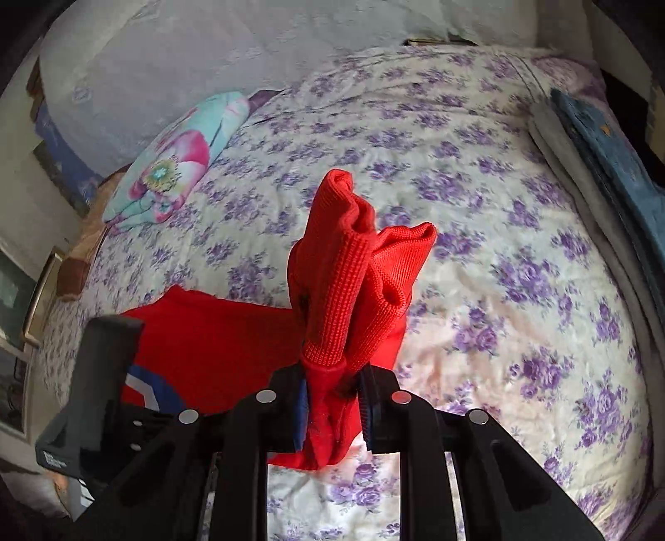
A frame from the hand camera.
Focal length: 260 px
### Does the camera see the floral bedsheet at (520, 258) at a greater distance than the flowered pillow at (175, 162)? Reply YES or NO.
NO

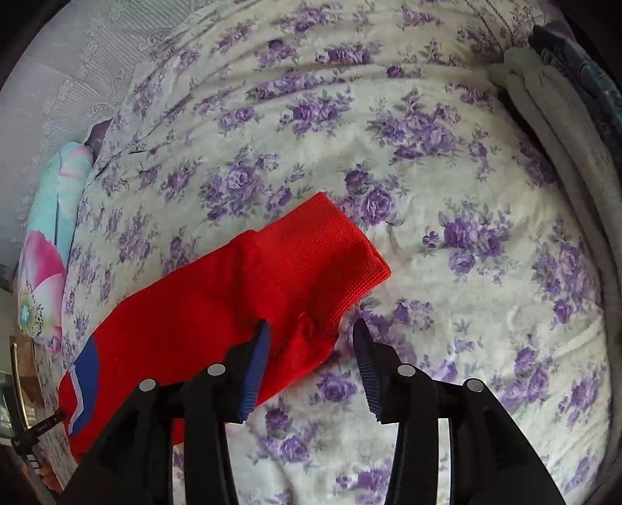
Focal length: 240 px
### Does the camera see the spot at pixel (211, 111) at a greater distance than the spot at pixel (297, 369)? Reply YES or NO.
YES

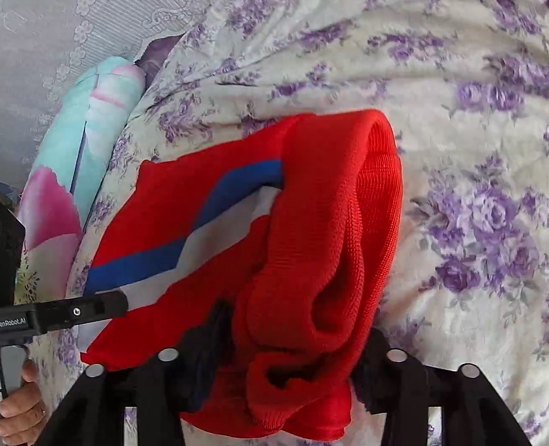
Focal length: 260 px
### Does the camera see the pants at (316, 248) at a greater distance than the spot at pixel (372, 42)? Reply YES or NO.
NO

